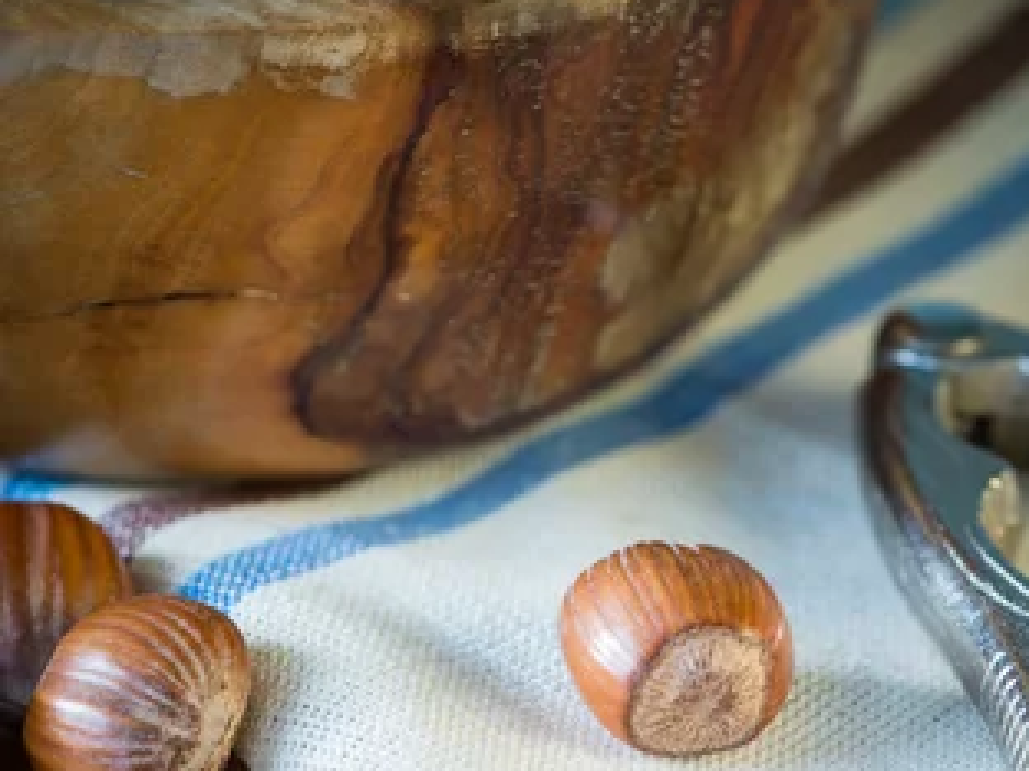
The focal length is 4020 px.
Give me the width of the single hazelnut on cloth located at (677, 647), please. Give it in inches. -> 0.8 inches or so.
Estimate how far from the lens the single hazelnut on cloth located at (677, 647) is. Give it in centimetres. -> Approximately 35.8 centimetres.
